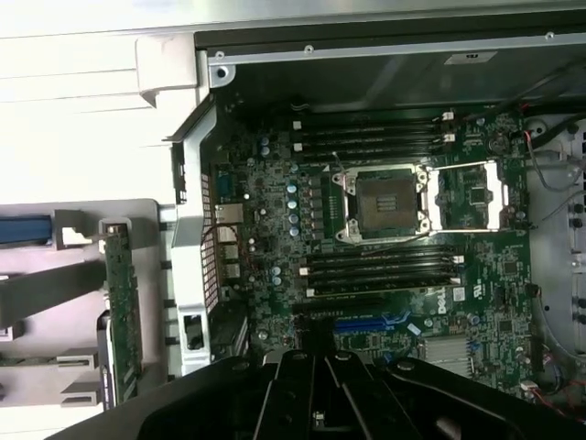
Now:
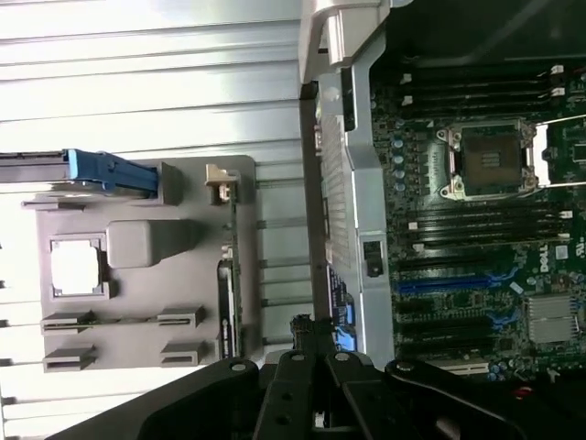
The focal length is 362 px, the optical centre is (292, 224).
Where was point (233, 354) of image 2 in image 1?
[113, 401]
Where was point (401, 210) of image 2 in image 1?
[297, 253]
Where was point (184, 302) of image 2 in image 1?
[89, 341]
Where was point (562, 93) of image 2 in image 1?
[453, 139]
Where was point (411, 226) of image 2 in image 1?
[302, 272]
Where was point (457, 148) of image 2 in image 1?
[352, 192]
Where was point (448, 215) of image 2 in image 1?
[344, 259]
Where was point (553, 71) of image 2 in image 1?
[444, 118]
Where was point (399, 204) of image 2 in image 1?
[295, 248]
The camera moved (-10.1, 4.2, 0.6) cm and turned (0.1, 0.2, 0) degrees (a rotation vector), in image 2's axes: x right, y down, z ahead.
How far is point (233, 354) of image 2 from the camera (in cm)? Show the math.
Match in image 1: (113, 401)
Lens distortion: small
With the camera's turn undone = (113, 401) rotated by (-0.1, -0.2, 0) degrees = (111, 402)
Shift in x = 111 − 233 = -122 px
Pixels from centre = 111 − 292 = -181 px
Depth = (focal length × move right − pixels from centre × move ahead) ÷ shift = (362 × (-10.1) − (-181) × 0.6) ÷ (-122) = (-3656.2 − (-108.6)) ÷ (-122) = -3547.6 ÷ (-122) = 29.1 cm
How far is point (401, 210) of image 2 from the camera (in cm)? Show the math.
Match in image 1: (297, 253)
Lens distortion: small
With the camera's turn undone = (297, 253) rotated by (-0.1, -0.2, 0) degrees = (296, 254)
Shift in x = 296 − 401 = -105 px
Pixels from centre = 296 − 292 = 4 px
Depth = (focal length × move right − pixels from centre × move ahead) ÷ shift = (362 × (-10.1) − 4 × 0.6) ÷ (-105) = (-3656.2 − 2.4) ÷ (-105) = -3658.6 ÷ (-105) = 34.8 cm
